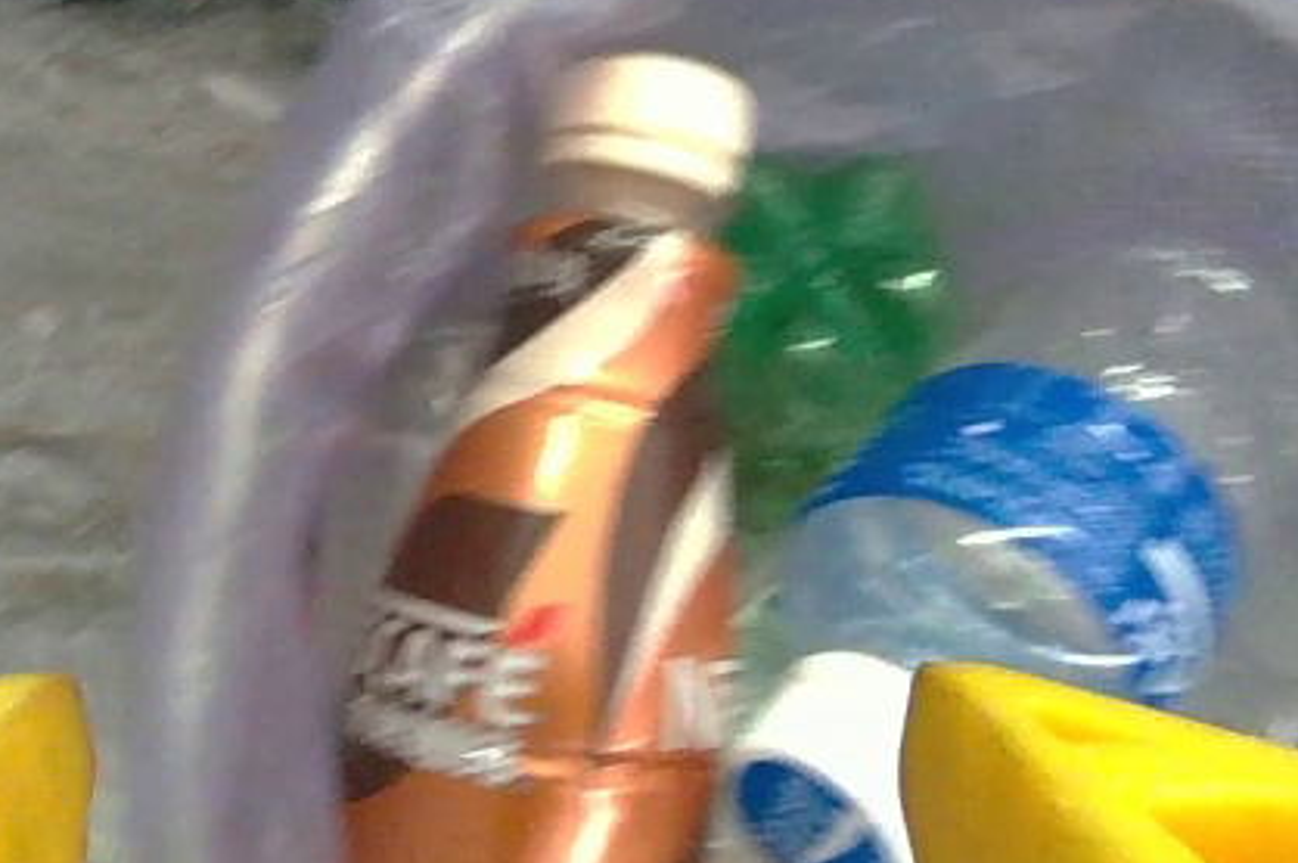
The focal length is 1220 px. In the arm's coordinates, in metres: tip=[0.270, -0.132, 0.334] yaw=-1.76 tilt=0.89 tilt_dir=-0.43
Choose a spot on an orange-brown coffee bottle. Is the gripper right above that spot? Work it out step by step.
Orange-brown coffee bottle: pixel (538, 681)
Going straight down, the gripper lands at: (315, 768)
Error right in the image ≈ 0.025 m
Error up in the image ≈ 0.011 m
Image right, in the arm's axes = (cos(yaw), sin(yaw)) = (cos(-1.76), sin(-1.76)) = (-0.188, -0.982)
Image up, in the arm's axes = (-sin(yaw), cos(yaw)) = (0.982, -0.188)
Move = error right · image right + error up · image up = 0.025 · (-0.188, -0.982) + 0.011 · (0.982, -0.188) = (0.006, -0.027) m
New position = tip + move = (0.270, -0.132) + (0.006, -0.027) = (0.276, -0.159) m
Length of the move = √(0.006² + (-0.027)²) = 0.028 m
Lined up (within 0.02 m)? 0.028 ≥ 0.02, so no
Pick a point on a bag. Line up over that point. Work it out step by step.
Bag: pixel (243, 464)
Going straight down, the gripper lands at: (315, 768)
Error right in the image ≈ -0.018 m
Error up in the image ≈ 0.030 m
Image right, in the arm's axes = (cos(yaw), sin(yaw)) = (cos(-1.76), sin(-1.76)) = (-0.188, -0.982)
Image up, in the arm's axes = (-sin(yaw), cos(yaw)) = (0.982, -0.188)
Move = error right · image right + error up · image up = -0.018 · (-0.188, -0.982) + 0.030 · (0.982, -0.188) = (0.033, 0.012) m
New position = tip + move = (0.270, -0.132) + (0.033, 0.012) = (0.303, -0.120) m
Length of the move = √(0.033² + 0.012²) = 0.035 m
Lined up to begin with (within 0.02 m)? 0.035 ≥ 0.02, so no
